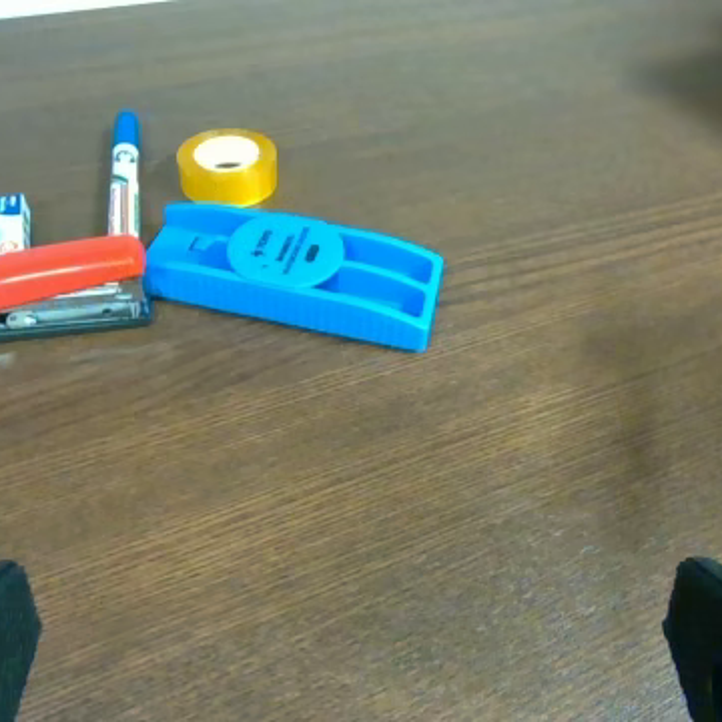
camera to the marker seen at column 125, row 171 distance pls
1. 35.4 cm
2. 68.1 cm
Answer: 1
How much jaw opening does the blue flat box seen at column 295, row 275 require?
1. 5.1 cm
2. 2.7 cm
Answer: 1
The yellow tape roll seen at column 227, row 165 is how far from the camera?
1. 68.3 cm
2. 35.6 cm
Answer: 2
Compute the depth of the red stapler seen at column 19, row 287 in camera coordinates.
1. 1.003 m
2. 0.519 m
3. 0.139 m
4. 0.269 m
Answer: 4
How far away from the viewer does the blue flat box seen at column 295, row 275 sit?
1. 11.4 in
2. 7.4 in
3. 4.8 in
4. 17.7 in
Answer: 1
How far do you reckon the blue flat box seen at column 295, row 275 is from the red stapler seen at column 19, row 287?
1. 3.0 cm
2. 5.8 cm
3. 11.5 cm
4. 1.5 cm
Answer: 3
